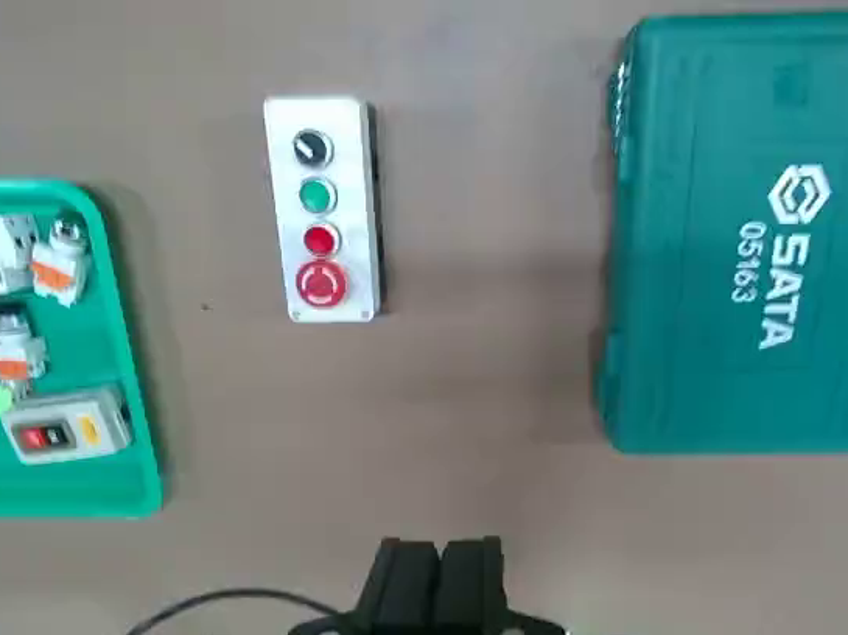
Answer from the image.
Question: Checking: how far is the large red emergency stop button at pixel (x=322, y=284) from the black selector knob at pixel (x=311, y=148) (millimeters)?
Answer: It comes to 100 millimeters.

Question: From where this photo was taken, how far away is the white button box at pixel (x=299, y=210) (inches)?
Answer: That's 18 inches.

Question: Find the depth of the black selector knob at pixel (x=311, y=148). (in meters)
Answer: 0.44 meters, roughly.

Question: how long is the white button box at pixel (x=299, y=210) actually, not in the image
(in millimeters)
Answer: I'd guess 169 millimeters.

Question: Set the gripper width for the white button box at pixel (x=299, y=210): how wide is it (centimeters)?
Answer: About 8 centimeters across.

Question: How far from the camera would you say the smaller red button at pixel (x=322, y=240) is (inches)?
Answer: Depth: 18 inches.

